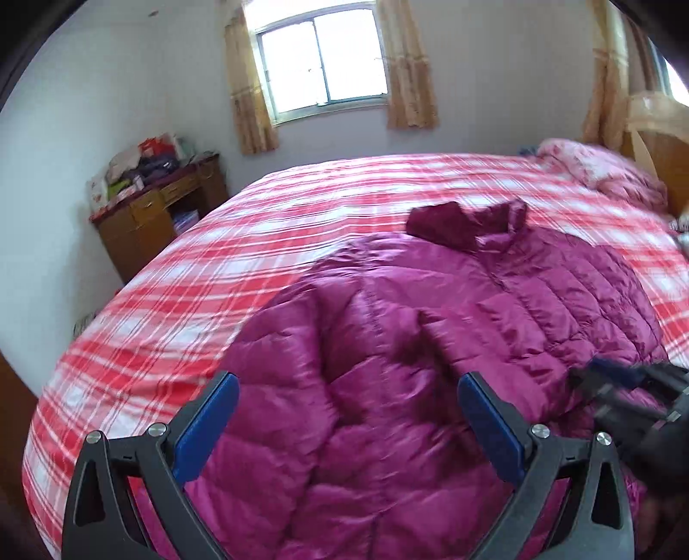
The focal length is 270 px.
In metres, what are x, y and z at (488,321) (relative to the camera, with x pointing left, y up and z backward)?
(-0.125, -0.023, -0.207)

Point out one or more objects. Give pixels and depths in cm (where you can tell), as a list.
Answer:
- cluttered wooden desk (159, 211): 140.8 cm
- wooden headboard (659, 129)
- floral pillow (603, 168)

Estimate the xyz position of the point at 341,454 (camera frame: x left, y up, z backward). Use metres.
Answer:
(0.002, -0.099, -0.143)

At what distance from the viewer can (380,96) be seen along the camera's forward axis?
1613mm

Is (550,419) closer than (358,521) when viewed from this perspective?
No

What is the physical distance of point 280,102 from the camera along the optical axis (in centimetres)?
177.6

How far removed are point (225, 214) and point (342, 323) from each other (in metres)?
0.70

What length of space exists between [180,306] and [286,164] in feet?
6.61

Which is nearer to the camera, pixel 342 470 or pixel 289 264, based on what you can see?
pixel 342 470

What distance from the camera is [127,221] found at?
1189 mm

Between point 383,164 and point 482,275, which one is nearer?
point 482,275

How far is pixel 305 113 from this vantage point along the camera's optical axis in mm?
1795

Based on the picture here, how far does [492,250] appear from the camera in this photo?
312 mm

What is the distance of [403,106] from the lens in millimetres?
1517

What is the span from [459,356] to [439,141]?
2061mm

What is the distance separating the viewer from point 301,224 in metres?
0.54

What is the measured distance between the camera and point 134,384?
9.40 inches

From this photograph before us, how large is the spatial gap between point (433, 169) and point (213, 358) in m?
0.88
